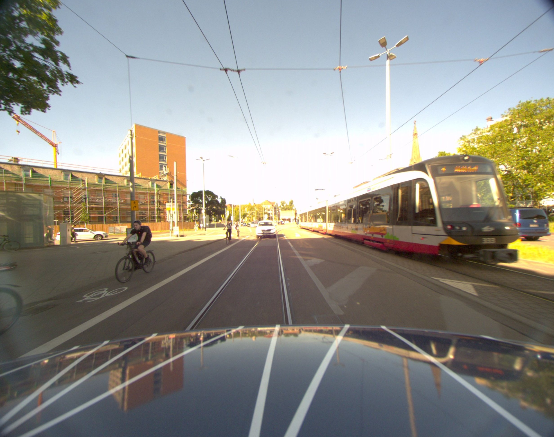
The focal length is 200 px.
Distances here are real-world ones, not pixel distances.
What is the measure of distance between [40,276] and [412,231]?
12.5 m

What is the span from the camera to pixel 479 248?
4.88 m

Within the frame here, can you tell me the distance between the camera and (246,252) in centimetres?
1105

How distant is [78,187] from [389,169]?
5692cm

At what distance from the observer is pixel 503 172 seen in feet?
17.9

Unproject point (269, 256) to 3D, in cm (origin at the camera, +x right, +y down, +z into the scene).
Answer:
(-36, 181, 981)

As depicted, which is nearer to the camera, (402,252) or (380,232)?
(402,252)

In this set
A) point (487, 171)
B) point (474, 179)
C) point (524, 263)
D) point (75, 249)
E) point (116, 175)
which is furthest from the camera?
point (116, 175)

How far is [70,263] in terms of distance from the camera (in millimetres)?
9128

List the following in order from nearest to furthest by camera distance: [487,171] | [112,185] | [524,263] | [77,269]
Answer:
[524,263]
[487,171]
[77,269]
[112,185]

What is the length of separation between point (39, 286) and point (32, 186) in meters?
52.9

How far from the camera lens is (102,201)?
4670cm

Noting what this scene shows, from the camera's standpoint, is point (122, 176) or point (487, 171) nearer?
point (487, 171)

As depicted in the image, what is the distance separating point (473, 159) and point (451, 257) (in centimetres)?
271

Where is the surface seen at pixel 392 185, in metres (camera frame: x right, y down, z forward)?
(4.37, -1.26, 7.76)

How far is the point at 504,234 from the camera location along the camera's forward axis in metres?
4.78

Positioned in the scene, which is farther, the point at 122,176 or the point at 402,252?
the point at 122,176

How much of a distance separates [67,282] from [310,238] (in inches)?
570

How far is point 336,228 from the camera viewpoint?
1549 cm

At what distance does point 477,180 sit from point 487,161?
1.57 m

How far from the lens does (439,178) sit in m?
5.64

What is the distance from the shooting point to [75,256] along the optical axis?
10967mm

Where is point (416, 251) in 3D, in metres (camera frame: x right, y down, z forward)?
(4.48, 1.07, 6.54)
